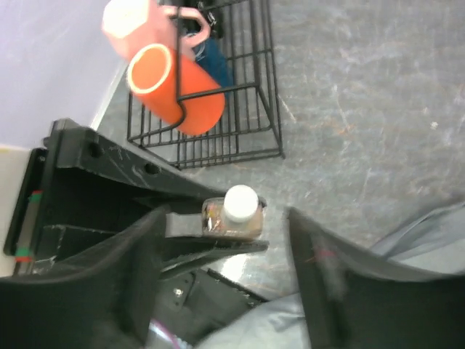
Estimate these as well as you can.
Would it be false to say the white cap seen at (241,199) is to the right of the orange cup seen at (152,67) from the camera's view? No.
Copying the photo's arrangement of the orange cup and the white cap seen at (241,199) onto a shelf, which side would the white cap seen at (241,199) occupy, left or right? Right.
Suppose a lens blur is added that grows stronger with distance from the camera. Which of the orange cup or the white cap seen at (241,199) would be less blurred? The white cap.
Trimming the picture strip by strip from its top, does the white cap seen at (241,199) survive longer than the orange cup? Yes.
